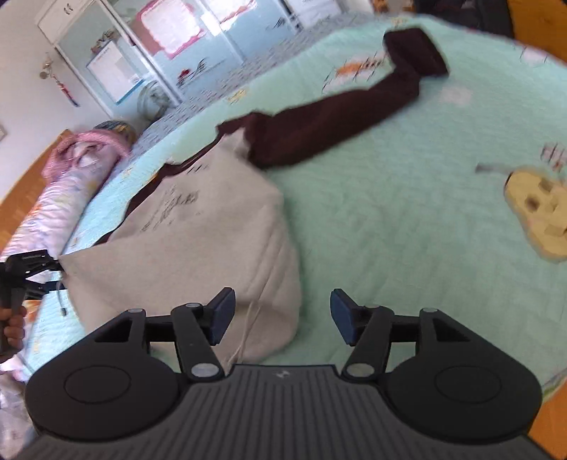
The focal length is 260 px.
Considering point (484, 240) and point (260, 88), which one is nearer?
point (484, 240)

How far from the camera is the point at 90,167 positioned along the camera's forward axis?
1136 millimetres

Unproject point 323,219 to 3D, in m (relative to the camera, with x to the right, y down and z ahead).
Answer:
(0.037, -0.012, 0.256)

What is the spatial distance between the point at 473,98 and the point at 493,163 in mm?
134

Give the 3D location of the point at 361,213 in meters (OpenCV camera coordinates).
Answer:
(0.070, -0.018, 0.236)

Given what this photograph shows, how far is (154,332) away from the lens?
0.082 metres

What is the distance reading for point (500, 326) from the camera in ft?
0.386

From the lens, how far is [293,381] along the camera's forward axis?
0.054m

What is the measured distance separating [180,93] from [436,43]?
2.371 metres

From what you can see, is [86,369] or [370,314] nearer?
[86,369]

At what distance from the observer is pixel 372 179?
0.838 ft

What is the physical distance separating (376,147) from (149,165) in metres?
0.805

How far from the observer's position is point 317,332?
0.596 ft

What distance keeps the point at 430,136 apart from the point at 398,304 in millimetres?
194

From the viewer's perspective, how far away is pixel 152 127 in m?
1.499

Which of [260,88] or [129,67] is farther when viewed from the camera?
[129,67]

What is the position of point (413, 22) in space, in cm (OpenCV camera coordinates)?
(36.3, -60.0, 50.7)

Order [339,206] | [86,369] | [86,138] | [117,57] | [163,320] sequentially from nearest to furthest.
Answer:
[86,369] → [163,320] → [339,206] → [86,138] → [117,57]

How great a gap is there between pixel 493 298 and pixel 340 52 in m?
0.690

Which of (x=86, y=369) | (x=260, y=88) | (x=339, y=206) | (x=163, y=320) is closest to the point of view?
(x=86, y=369)

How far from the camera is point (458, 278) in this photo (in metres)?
0.153

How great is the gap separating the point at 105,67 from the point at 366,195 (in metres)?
2.860

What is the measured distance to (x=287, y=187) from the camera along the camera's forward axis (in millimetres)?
318
